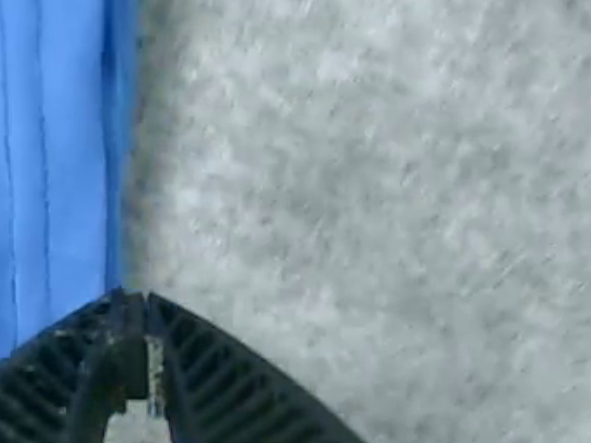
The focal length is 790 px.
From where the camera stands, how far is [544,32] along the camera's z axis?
0.167 m

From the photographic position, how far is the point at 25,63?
133 millimetres

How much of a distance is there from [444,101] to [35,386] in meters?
0.101

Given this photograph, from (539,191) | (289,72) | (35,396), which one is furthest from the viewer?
(539,191)

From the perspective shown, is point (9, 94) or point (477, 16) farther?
point (477, 16)

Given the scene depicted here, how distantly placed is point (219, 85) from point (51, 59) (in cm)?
3.4

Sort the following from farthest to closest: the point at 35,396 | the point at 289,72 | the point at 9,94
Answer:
the point at 289,72, the point at 9,94, the point at 35,396

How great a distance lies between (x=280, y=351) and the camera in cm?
17.3

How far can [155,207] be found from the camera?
0.516 ft

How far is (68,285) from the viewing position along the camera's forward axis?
146 millimetres

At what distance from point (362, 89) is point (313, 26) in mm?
16

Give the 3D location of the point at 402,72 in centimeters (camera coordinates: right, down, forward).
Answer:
(2.1, -3.0, 16.2)

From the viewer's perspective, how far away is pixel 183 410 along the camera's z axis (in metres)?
0.106

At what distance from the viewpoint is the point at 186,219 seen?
0.159 metres

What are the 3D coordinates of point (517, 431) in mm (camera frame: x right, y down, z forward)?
(51, 49, 194)

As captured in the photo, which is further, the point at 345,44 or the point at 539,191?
the point at 539,191

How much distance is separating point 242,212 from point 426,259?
0.138ft

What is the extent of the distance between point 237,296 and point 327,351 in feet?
0.081

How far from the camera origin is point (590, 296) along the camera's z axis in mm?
189

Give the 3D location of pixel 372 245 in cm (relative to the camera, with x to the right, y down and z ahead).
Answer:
(1.6, 0.5, 17.1)

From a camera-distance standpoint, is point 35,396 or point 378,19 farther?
point 378,19

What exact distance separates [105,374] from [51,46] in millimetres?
59

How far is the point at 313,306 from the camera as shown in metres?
0.172
